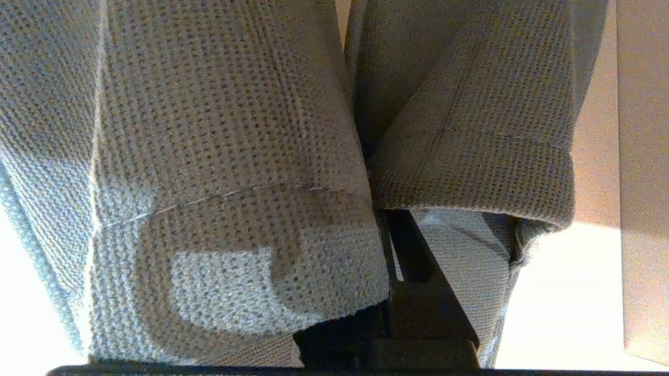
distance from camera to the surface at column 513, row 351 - 18.7 centimetres
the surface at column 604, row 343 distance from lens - 20.3 centimetres
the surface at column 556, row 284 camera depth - 19.8 centimetres
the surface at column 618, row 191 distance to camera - 22.0 centimetres
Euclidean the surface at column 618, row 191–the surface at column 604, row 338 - 9.3 centimetres
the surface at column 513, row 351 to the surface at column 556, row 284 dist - 4.8 centimetres
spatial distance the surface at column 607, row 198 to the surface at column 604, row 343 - 8.9 centimetres
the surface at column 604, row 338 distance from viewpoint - 20.3 centimetres
